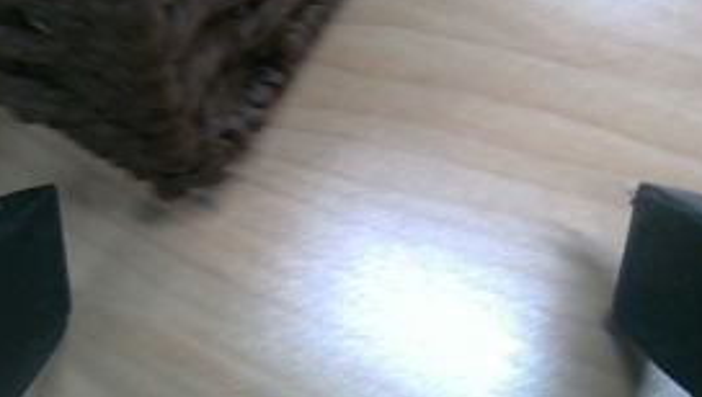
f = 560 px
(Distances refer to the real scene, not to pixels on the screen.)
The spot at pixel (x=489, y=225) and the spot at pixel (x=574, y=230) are 1.5 cm apart.
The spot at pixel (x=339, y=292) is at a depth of 9.8 cm.
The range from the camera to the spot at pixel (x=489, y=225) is 10.5 cm.
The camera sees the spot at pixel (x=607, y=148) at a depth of 11.3 cm.
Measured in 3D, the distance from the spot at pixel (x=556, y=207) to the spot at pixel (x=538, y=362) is 2.8 cm.
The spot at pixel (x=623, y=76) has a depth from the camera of 12.0 cm.
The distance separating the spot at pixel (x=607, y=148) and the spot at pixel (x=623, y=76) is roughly 1.8 cm.
